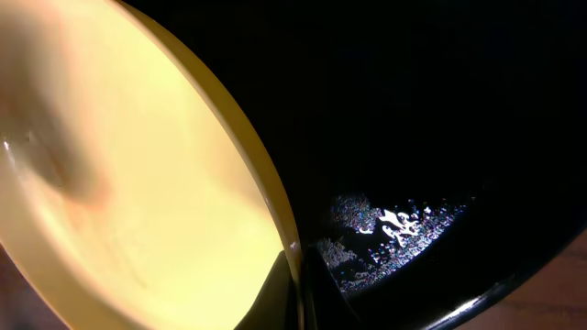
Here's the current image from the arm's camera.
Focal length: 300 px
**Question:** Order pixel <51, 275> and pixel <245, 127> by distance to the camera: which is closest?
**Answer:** pixel <245, 127>

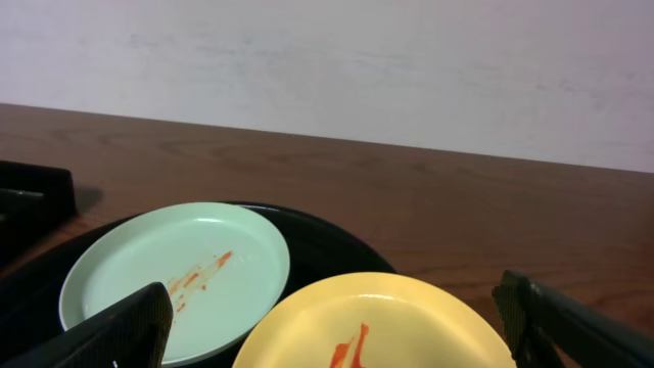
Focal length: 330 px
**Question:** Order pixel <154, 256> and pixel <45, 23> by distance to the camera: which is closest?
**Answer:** pixel <154, 256>

